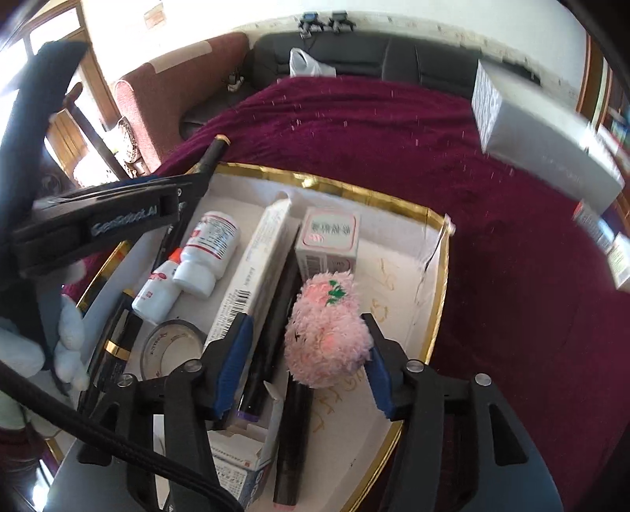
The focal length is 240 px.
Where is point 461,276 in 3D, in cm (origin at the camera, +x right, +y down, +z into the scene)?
(11.9, 1.3, 15.3)

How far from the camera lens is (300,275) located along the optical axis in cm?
14.9

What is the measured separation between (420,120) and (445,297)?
27.8 centimetres

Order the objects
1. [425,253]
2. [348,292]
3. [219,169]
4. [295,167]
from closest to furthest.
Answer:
1. [348,292]
2. [425,253]
3. [219,169]
4. [295,167]

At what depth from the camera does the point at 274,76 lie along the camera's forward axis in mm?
1088

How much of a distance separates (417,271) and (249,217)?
0.141 meters

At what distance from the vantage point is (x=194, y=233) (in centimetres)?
15.7

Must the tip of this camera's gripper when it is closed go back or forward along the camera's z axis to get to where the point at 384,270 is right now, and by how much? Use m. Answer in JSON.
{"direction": "forward", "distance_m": 0.033}

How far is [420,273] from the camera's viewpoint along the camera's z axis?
158mm

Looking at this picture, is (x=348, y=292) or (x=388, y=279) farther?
(x=388, y=279)

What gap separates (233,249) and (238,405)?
4.25 inches

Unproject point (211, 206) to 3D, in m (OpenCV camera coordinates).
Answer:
(-0.087, -0.049, 0.216)

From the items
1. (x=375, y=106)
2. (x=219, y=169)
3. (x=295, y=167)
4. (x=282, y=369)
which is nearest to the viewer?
(x=282, y=369)

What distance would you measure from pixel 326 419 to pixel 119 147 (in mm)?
1549

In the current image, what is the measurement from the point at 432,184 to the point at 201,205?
230 millimetres

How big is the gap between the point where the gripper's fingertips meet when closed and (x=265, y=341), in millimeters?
25

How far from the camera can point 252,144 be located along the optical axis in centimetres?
28.2

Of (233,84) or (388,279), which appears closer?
(388,279)

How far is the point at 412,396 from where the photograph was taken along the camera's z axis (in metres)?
0.064

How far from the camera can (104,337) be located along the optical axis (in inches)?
5.27

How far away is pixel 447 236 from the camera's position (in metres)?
0.128

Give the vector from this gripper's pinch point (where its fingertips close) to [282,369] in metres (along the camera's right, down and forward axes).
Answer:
(-0.013, 0.027, 0.000)

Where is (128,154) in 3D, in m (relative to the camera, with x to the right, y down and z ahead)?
(-0.984, -0.587, 1.013)

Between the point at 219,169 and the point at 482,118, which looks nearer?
the point at 219,169

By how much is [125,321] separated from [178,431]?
0.144 metres

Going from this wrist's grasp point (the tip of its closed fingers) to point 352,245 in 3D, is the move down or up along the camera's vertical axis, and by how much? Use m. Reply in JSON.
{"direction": "up", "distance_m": 0.043}

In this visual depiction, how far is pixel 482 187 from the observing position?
0.667 ft
